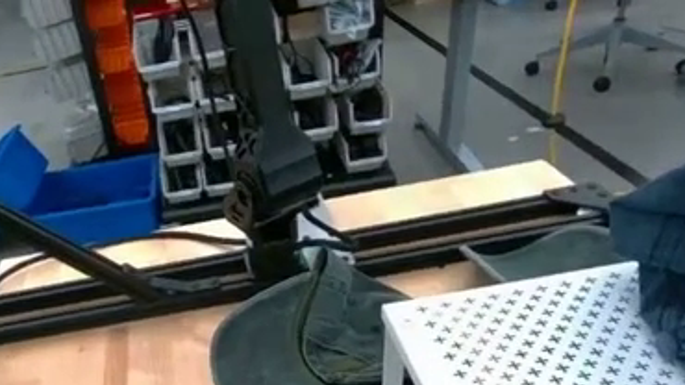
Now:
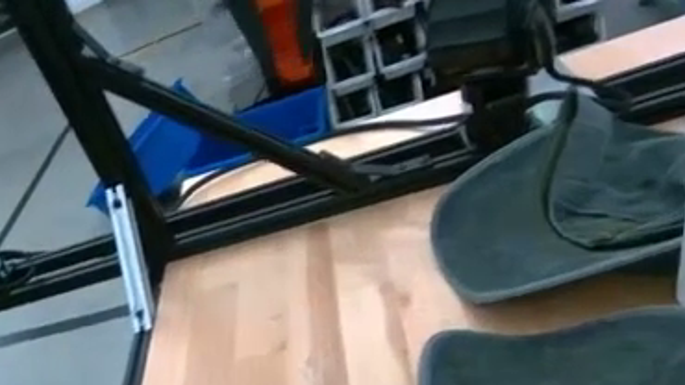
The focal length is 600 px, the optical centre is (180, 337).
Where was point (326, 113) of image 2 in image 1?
[158, 181]
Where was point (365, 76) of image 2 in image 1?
[194, 154]
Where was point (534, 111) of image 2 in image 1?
[301, 253]
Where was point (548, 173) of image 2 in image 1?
[304, 313]
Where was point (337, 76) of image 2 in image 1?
[169, 150]
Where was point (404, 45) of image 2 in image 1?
[229, 132]
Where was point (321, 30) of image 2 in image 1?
[156, 106]
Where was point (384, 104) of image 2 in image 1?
[209, 180]
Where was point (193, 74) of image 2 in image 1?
[34, 119]
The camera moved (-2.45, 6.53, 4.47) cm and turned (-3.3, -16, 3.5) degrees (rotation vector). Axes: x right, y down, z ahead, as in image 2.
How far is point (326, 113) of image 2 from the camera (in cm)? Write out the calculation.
Same point in image 1: (158, 181)
Lens distortion: small
Corrected for the turn = (158, 181) rotated by (3.3, 16, -3.5) degrees = (318, 135)
Disparity in y = 135 - 113 = 22 px
Pixels from centre = 135 - 337 = -202 px
Depth = (focal length * move down - pixels from centre * move ahead) / disparity = (600 * 6.53 - (-202) * 4.47) / 22 = (3918 - (-902.94)) / 22 = 4820.94 / 22 = 219.1 cm
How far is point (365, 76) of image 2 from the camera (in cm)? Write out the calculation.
Same point in image 1: (194, 154)
Lens distortion: small
Corrected for the turn = (194, 154) rotated by (3.3, 16, -3.5) degrees = (356, 100)
Disparity in y = 100 - 76 = 24 px
Pixels from centre = 100 - 337 = -237 px
Depth = (focal length * move down - pixels from centre * move ahead) / disparity = (600 * 6.53 - (-237) * 4.47) / 24 = (3918 - (-1059.39)) / 24 = 4977.39 / 24 = 207.4 cm
